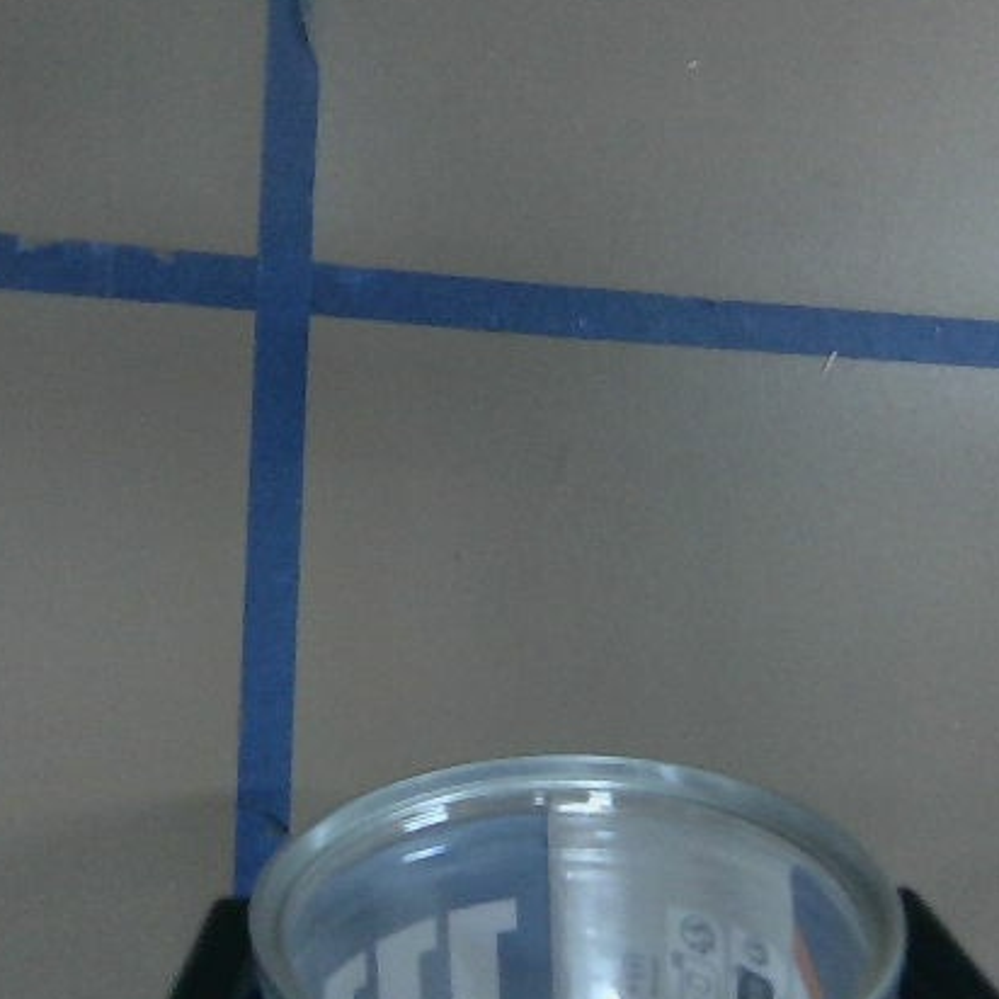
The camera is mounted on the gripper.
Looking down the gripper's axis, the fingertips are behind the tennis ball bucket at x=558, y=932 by 0.007 m.
